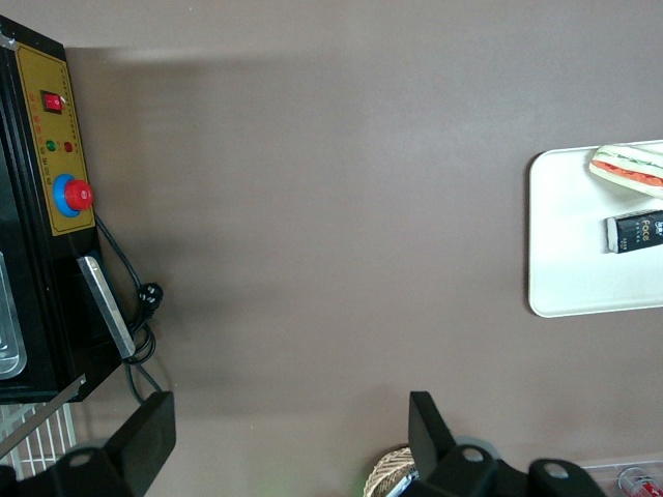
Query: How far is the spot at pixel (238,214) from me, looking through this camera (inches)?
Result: The spot at pixel (238,214) sits about 23 inches away.
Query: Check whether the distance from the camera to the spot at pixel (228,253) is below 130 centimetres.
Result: yep
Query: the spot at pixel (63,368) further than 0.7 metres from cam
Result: nope
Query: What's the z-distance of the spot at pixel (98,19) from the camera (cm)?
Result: Its depth is about 54 centimetres.
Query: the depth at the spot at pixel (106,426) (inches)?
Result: About 26 inches.
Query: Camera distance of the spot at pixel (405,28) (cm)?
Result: The depth is 55 centimetres.
